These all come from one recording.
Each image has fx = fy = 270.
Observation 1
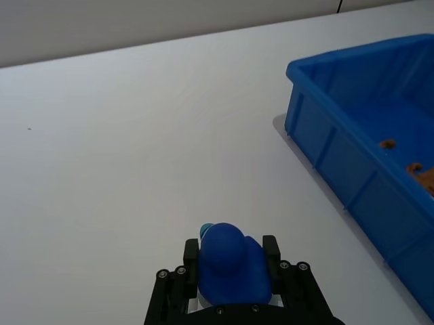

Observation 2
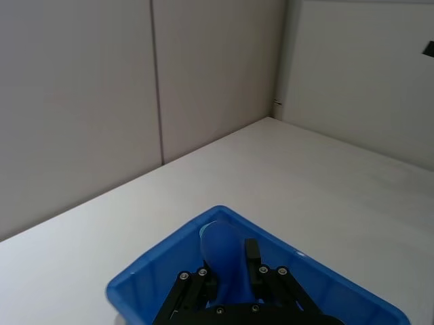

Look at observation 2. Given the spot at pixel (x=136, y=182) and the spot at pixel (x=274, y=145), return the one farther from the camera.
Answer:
The spot at pixel (x=274, y=145)
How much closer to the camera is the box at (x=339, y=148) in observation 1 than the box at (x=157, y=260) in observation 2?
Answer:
85 mm
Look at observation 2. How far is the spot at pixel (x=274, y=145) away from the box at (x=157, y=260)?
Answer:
Approx. 482 mm
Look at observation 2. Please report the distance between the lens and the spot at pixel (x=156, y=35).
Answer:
Approx. 452 mm
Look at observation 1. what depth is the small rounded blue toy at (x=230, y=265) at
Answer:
Approx. 146 mm
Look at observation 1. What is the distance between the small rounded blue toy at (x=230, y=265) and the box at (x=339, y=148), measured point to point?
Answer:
Approx. 120 mm
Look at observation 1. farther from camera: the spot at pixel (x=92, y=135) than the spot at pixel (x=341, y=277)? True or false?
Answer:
True
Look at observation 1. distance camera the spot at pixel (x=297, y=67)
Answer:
Approx. 217 mm
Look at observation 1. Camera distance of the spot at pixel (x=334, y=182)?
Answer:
Approx. 223 mm
